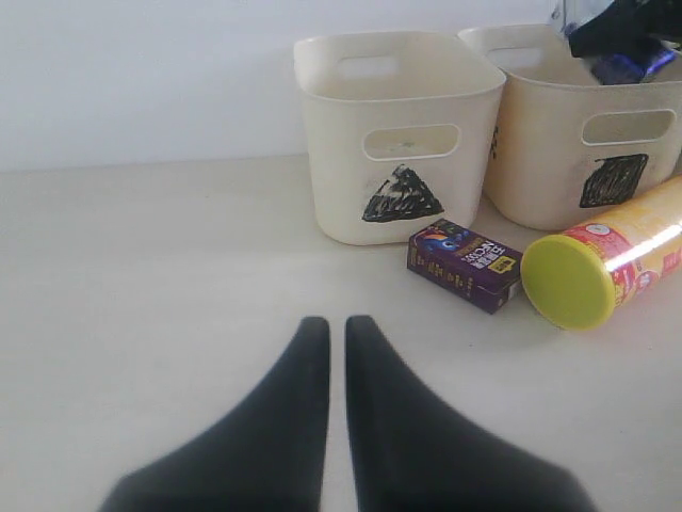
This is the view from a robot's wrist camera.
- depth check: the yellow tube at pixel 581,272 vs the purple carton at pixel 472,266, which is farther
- the purple carton
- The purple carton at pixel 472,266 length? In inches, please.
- 3.7 in
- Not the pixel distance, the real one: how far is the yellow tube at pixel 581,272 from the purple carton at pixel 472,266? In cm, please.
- 7.9 cm
